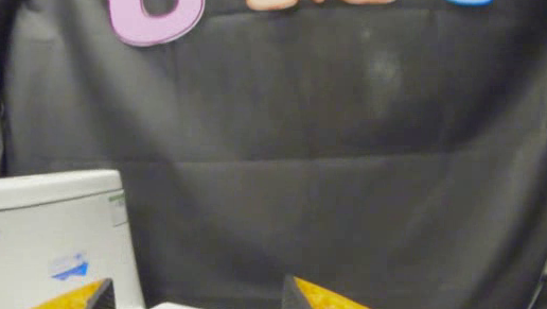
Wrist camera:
Operator: Distance of the spot at pixel (370,44) from the lens in cm?
Robot: 69.7 cm
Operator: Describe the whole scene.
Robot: A dark, creased cloth hangs across the background, with parts of colorful shapes showing along the top edge. A white, tank-like object with a blue mark stands at the left. The yellow-and-black tips of a gripper show at the bottom, with a bit of something white between them.
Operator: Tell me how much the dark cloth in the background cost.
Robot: Can't tell from the photo.
Operator: Depth check: which is nearer the camera, the spot at pixel (474,144) or the spot at pixel (36,201)?
Robot: The spot at pixel (36,201)
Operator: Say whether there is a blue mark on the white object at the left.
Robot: Yes, there is.
Operator: Of the two, the spot at pixel (410,223) and the tank at pixel (35,243), which one is farther back?
Robot: The spot at pixel (410,223)
Operator: Not the pixel distance, the real one: how far is the spot at pixel (474,144) from the spot at pixel (410,223) in cm?
Robot: 25.6 cm
